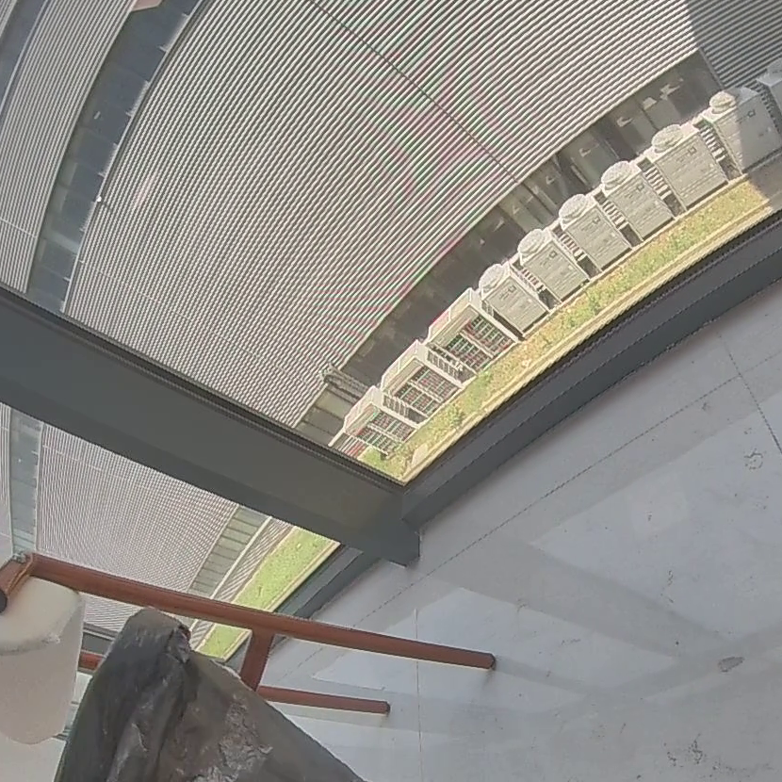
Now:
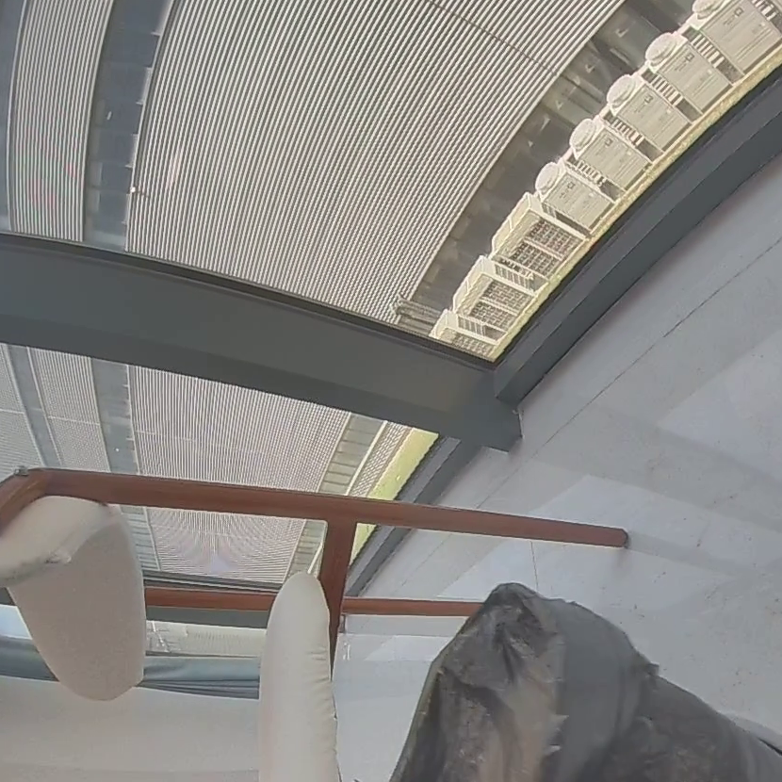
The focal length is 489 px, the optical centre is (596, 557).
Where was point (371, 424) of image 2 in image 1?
[287, 520]
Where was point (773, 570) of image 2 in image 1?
[599, 702]
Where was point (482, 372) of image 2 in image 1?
[392, 494]
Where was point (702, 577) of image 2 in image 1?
[548, 701]
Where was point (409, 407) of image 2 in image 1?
[319, 518]
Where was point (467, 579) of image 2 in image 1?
[356, 674]
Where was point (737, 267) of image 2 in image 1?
[605, 451]
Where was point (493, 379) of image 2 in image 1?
[402, 501]
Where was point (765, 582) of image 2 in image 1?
[593, 711]
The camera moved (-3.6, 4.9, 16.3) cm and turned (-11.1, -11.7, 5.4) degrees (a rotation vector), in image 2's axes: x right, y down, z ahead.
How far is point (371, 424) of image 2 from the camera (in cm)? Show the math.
In image 1: (287, 520)
Lens distortion: too large to triangulate
Estimated depth ≈ 103.3 cm
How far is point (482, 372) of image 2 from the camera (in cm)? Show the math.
In image 1: (392, 494)
Lens distortion: too large to triangulate
Estimated depth ≈ 94.2 cm
